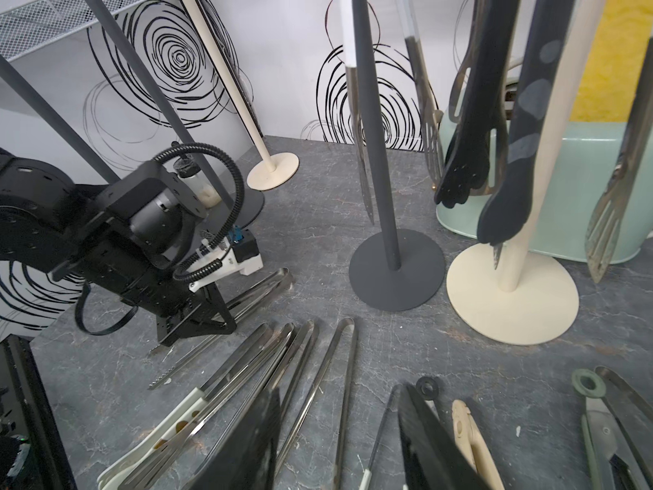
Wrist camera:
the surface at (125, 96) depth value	64.2 cm
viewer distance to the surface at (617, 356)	25.9 cm
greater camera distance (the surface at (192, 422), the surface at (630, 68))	the surface at (192, 422)
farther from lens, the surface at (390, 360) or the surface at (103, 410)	the surface at (103, 410)
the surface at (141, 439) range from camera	36.6 cm
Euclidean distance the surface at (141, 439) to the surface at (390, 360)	33.6 cm
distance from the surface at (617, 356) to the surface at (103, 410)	64.0 cm
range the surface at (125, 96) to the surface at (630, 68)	84.7 cm
